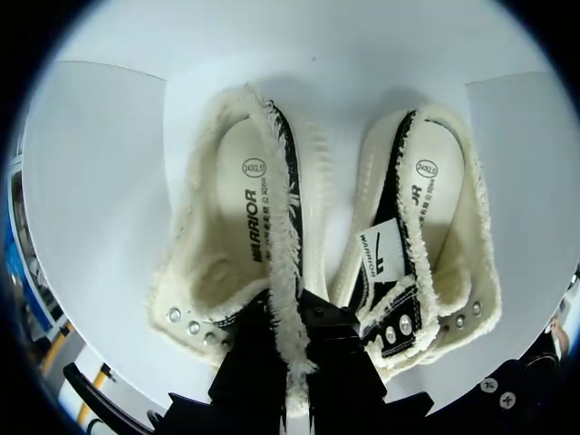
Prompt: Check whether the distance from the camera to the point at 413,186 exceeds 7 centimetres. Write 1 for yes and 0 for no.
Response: 1

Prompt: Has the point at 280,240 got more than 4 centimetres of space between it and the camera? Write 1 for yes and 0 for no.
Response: 1

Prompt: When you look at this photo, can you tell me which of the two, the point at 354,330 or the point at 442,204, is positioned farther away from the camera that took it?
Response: Between the point at 354,330 and the point at 442,204, the more distant from the lens is the point at 442,204.

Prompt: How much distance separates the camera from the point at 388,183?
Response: In this image, the depth of the point at 388,183 is roughly 11 centimetres.

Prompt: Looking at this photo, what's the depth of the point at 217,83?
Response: From the lens, the point at 217,83 is about 12 centimetres away.

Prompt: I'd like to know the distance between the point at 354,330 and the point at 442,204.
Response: Between the point at 354,330 and the point at 442,204, the distance is 11 centimetres.

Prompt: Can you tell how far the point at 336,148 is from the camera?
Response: The point at 336,148 appears at a camera distance of 13 centimetres.

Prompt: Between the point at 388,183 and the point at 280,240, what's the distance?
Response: The segment joining the point at 388,183 and the point at 280,240 has a length of 7 centimetres.

